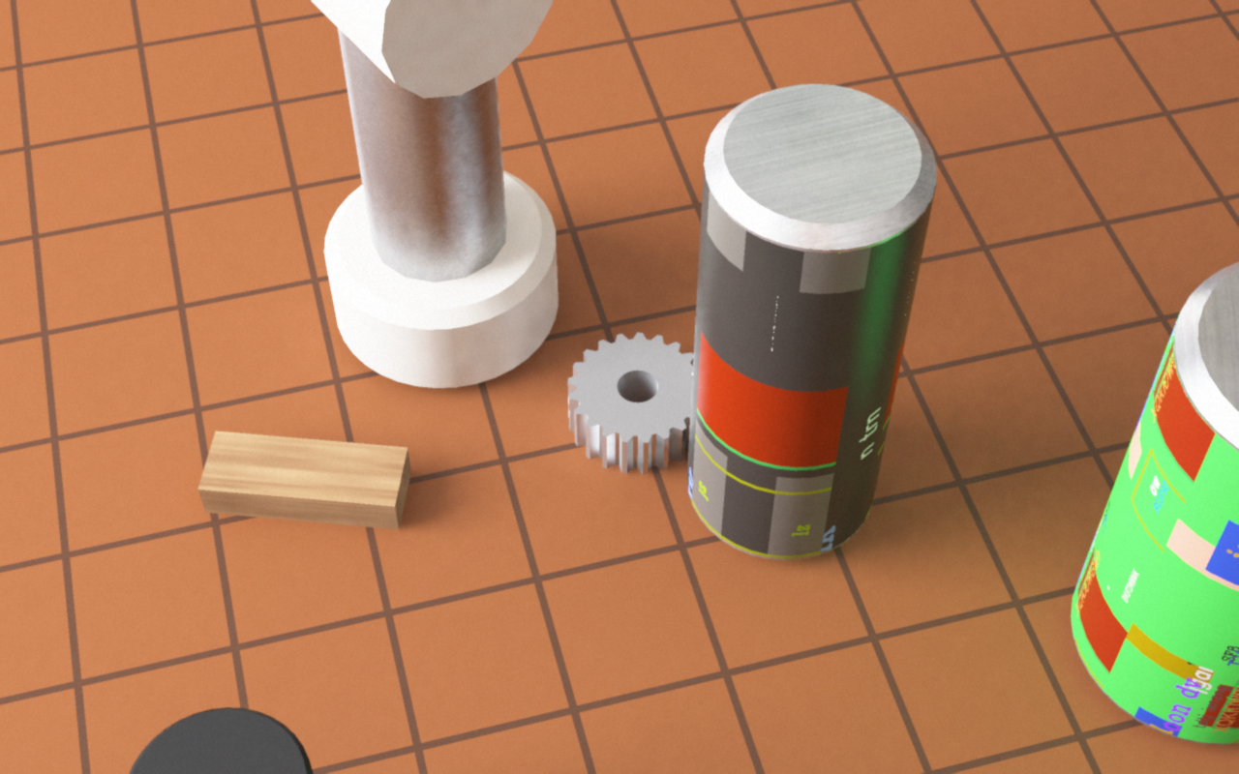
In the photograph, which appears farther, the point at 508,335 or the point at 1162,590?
the point at 508,335

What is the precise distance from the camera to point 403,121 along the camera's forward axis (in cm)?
46.6

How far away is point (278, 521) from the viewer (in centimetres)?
50.6

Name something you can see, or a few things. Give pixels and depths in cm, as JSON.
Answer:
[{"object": "can", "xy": [802, 312], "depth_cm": 41.2}, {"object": "block", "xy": [306, 480], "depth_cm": 50.1}]

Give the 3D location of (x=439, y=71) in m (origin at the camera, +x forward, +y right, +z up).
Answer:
(0.440, -0.044, 0.077)

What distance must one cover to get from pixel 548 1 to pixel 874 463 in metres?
0.148

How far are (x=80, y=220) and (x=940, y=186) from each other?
0.914 ft

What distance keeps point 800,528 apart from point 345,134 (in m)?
0.222

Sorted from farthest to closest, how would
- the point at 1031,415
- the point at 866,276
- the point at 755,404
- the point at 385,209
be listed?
1. the point at 1031,415
2. the point at 385,209
3. the point at 755,404
4. the point at 866,276

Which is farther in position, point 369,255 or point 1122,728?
point 369,255

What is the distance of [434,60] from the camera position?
436mm

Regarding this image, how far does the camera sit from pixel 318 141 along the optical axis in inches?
23.63

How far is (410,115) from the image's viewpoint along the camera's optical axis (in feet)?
1.522

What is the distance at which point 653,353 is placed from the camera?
1.720 feet

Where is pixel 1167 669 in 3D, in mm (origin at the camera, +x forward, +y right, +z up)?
(441, 135, -69)

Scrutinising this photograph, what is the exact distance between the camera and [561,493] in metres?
0.512

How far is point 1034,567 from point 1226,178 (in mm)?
173

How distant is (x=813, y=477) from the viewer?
0.463m
